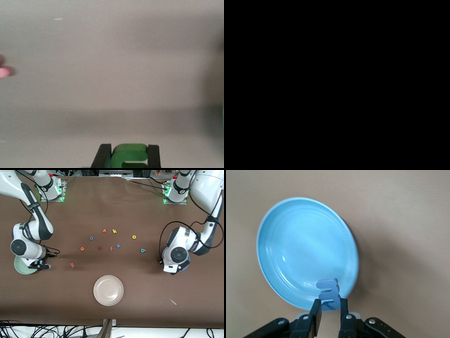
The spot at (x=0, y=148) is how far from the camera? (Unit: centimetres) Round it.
The estimated depth of the spot at (x=0, y=148) from the camera is 26 centimeters.
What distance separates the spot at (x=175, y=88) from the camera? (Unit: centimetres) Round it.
From where the picture was taken, the spot at (x=175, y=88) is about 21 centimeters away.
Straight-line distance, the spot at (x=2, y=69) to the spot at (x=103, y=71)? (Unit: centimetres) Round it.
distance from the spot at (x=2, y=69) to the spot at (x=103, y=71) is roughly 9 centimeters
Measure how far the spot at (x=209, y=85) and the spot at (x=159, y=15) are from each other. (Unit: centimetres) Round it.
The actual distance between the spot at (x=209, y=85) and the spot at (x=159, y=15) is close to 8 centimeters.
